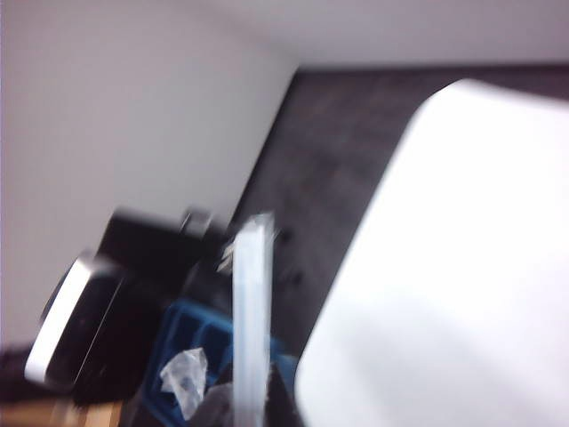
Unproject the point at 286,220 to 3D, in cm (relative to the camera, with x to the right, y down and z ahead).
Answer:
(-1.7, 4.7, 237.2)

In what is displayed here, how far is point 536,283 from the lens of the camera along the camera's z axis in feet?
1.072

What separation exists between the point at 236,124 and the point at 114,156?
83.5cm

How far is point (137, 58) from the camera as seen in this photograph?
2.436m

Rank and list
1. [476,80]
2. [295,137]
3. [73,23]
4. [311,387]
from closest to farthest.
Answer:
[311,387] → [476,80] → [73,23] → [295,137]

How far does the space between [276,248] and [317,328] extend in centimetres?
177.8

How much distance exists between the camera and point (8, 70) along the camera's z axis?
2182 millimetres

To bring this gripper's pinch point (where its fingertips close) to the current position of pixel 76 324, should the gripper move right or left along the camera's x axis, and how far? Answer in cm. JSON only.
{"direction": "left", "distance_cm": 11.9}

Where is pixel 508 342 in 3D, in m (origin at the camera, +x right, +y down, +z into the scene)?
(0.177, 0.105, 0.330)

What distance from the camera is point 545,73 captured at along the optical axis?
120.1 cm

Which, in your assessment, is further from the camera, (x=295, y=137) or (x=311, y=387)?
(x=295, y=137)

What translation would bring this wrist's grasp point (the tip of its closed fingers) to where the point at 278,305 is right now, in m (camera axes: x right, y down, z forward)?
(-0.047, 0.445, 1.992)

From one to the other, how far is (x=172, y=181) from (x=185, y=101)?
0.550m

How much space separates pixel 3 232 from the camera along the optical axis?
2.461m

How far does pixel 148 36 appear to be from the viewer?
241.1cm

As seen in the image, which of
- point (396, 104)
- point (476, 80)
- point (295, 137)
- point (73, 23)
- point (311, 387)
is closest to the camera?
point (311, 387)

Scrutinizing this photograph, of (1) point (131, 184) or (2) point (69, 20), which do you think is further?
(1) point (131, 184)

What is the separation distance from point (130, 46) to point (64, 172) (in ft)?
2.825

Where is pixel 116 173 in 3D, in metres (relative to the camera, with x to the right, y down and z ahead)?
(-1.124, -0.255, 2.643)

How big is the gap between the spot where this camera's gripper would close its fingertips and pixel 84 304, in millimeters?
190

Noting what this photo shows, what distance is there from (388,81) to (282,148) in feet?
3.687

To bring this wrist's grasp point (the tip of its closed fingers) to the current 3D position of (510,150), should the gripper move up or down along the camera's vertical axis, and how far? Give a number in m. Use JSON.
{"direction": "up", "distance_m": 0.097}

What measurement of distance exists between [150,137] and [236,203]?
0.815 meters

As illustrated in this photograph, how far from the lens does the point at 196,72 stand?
2.622 meters

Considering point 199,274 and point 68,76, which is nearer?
point 199,274

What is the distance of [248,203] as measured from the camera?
3154 millimetres

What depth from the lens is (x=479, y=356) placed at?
0.347m
